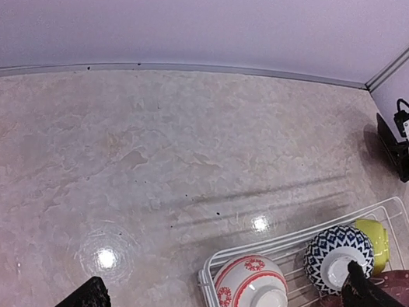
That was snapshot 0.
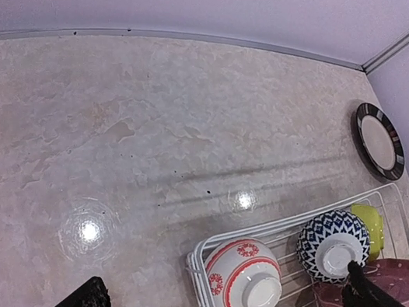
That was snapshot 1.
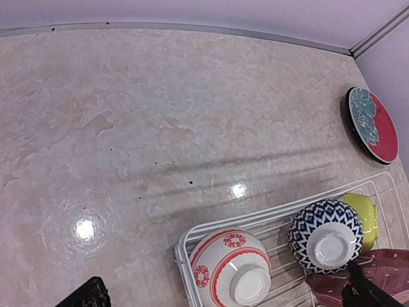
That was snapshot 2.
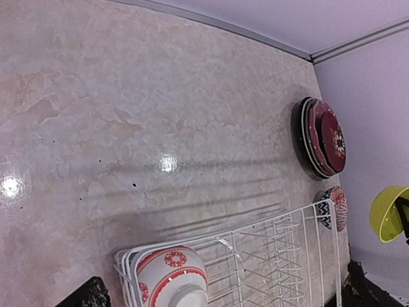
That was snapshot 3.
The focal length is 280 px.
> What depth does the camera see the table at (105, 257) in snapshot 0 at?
approx. 13.4 inches
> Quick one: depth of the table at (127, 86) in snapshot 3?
approx. 15.1 inches
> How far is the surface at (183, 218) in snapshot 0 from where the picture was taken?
approx. 15.9 inches
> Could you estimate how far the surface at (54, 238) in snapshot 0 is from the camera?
approx. 12.9 inches
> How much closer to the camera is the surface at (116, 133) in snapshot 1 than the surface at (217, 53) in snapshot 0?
7.9 inches
